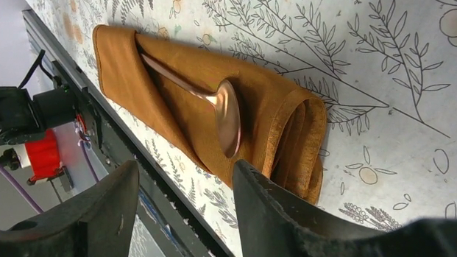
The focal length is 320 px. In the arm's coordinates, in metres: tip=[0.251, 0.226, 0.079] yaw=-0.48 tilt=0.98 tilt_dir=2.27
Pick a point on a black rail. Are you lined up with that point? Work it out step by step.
Black rail: at (114, 144)
Going straight down, the gripper lands at: (258, 131)
Gap right in the picture ≈ -0.282 m
Gap up in the picture ≈ -0.176 m
Picture right, in the arm's axes = (cos(yaw), sin(yaw)) = (cos(-0.48), sin(-0.48)) = (0.887, -0.462)
Picture up, in the arm's axes = (-sin(yaw), cos(yaw)) = (0.462, 0.887)
Move = gap right × picture right + gap up × picture up = -0.282 × (0.887, -0.462) + (-0.176) × (0.462, 0.887) = (-0.331, -0.026) m
New position = tip + move = (0.251, 0.226) + (-0.331, -0.026) = (-0.080, 0.200) m
Distance to move = √((-0.331)² + (-0.026)²) = 0.332 m
Lined up (within 0.02 m)? 0.332 ≥ 0.02, so no
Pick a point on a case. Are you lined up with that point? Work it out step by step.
Case: at (182, 104)
Going straight down, the gripper lands at: (258, 131)
Gap right in the picture ≈ -0.094 m
Gap up in the picture ≈ -0.027 m (measured parallel to the ground, though from here the point appears above the landing spot)
Picture right, in the arm's axes = (cos(yaw), sin(yaw)) = (cos(-0.48), sin(-0.48)) = (0.887, -0.462)
Picture up, in the arm's axes = (-sin(yaw), cos(yaw)) = (0.462, 0.887)
Move = gap right × picture right + gap up × picture up = -0.094 × (0.887, -0.462) + (-0.027) × (0.462, 0.887) = (-0.096, 0.019) m
New position = tip + move = (0.251, 0.226) + (-0.096, 0.019) = (0.155, 0.245) m
Distance to move = √((-0.096)² + 0.019²) = 0.098 m
Lined up (within 0.02 m)? 0.098 ≥ 0.02, so no
